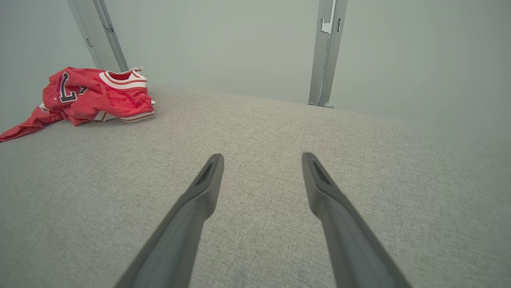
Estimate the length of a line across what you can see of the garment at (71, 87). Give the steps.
True size ≈ 11.1 cm
Edges: (68, 67), (77, 125)
Size in pixels = sqrt((77 - 68)^2 + (125 - 67)^2) = 59 px
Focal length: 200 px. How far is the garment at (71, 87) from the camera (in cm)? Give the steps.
Distance from the camera = focal length * true size / size in pixels = 200 * 11.1 / 59 = 37.6 cm
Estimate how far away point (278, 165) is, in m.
0.250
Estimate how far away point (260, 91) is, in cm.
78.0
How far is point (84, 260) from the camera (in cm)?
17.7
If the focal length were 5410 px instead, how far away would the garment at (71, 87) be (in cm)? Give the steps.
Distance from the camera = focal length * true size / size in pixels = 5410 * 11.1 / 59 = 1017.8 cm
